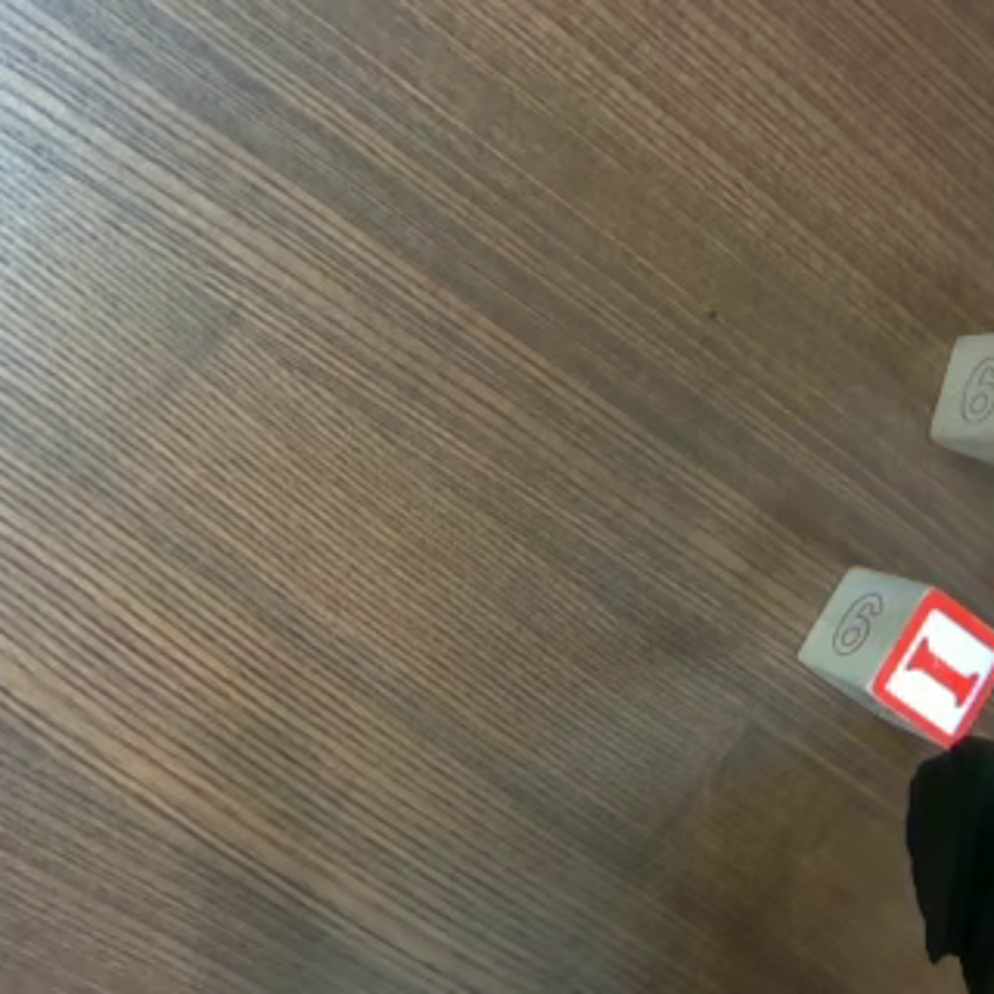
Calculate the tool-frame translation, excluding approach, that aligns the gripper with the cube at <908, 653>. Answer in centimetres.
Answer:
10.7 cm right; 7.7 cm down
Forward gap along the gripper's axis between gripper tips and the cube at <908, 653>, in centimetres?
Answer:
11.8 cm
